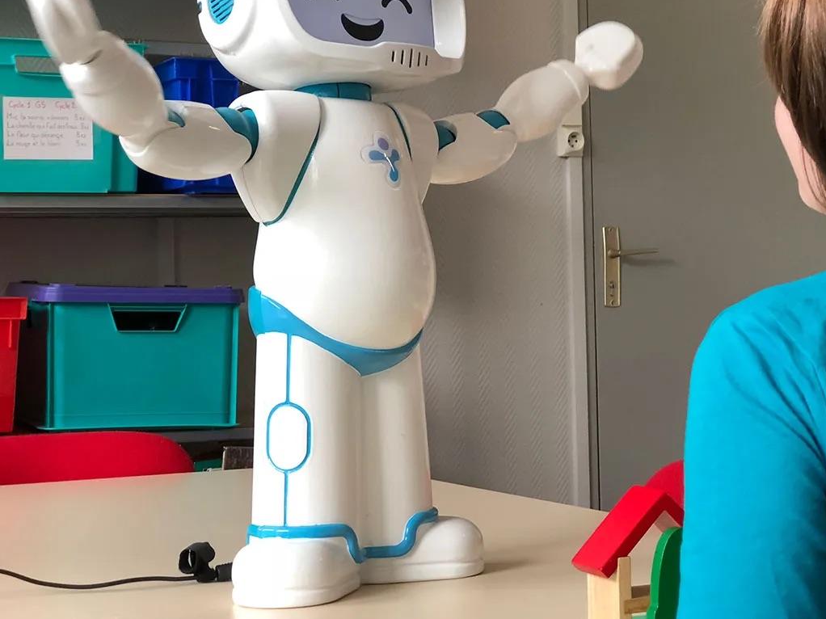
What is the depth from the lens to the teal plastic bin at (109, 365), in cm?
197.7
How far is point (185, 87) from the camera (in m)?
2.031
